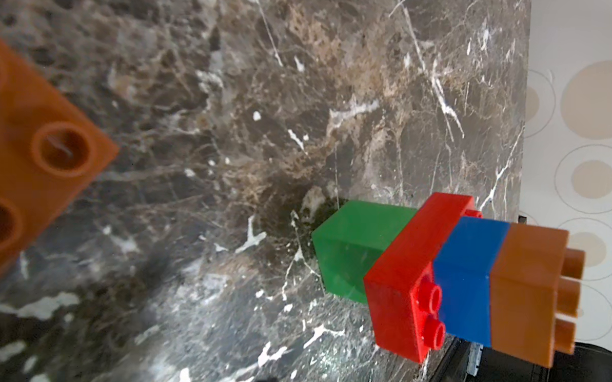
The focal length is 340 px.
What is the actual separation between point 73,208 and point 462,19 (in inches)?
11.13

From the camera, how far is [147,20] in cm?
10.2

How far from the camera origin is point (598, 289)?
0.514 metres

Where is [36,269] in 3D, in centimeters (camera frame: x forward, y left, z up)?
(8.9, 6.1, -1.7)

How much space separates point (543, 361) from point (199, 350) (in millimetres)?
115

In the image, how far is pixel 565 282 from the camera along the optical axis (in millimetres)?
98

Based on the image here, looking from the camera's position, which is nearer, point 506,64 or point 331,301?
point 331,301

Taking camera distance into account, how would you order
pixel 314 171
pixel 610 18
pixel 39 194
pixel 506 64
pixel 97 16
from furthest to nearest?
pixel 610 18 > pixel 506 64 > pixel 314 171 > pixel 97 16 > pixel 39 194

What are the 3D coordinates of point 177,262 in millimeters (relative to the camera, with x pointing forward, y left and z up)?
(113, 39, -21)

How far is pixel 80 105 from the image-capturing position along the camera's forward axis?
9.2 centimetres

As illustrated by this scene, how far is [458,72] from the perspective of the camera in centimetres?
26.7

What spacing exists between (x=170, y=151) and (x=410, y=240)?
8.7 centimetres

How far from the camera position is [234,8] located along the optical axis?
0.120 meters

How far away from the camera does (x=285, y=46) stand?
0.448ft

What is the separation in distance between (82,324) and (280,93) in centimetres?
9.1

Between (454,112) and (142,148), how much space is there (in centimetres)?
23.9

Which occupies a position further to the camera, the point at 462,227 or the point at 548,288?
the point at 462,227

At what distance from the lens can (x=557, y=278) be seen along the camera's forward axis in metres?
0.096

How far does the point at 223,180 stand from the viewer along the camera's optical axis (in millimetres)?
122

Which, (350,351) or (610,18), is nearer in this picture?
(350,351)

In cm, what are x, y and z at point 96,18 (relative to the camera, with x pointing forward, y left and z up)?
(9.4, 5.0, 3.9)

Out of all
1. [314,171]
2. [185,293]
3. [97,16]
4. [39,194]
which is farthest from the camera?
[314,171]
